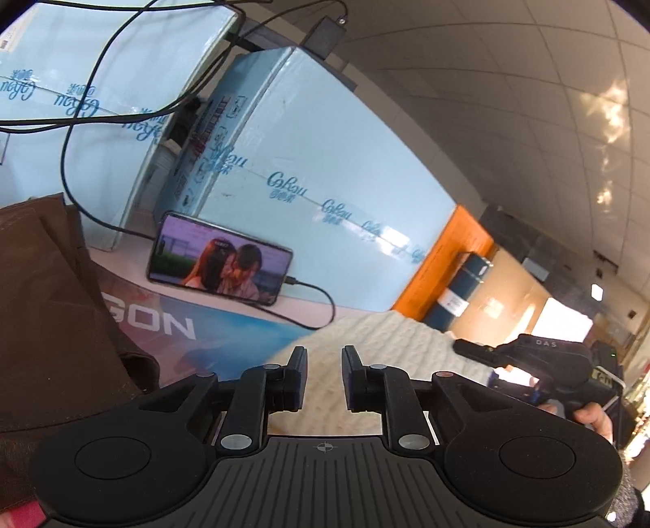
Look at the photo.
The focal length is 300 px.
Question: Which has more distance from the camera: pixel x=247, y=233 or pixel x=131, y=306? Tell me briefly.
Answer: That's pixel x=247, y=233.

Question: Estimate how far from the lens pixel x=487, y=76 is. Measure in mm. Roughly is fine. Tell me briefly.
Answer: Somewhere near 1942 millimetres.

Question: Find the distance between pixel x=255, y=203 and the camera. Measure in mm. Roughly is fine. Tell me briefly.
Answer: It's about 321 millimetres away.

Question: Checking: how far is pixel x=345, y=248 from my camera right now (mm)? Roughly is fine. Tell me briefly.
Answer: Somewhere near 447 millimetres.

Question: how far is it pixel x=247, y=233 to pixel x=345, y=248
Measure in mm. Roughly is fine. Tell me briefly.
Answer: Roughly 165 millimetres.

Question: Depth of pixel x=399, y=411 from the viewer (mm)? Roughly is fine. Tell me briefly.
Answer: Its depth is about 74 millimetres.

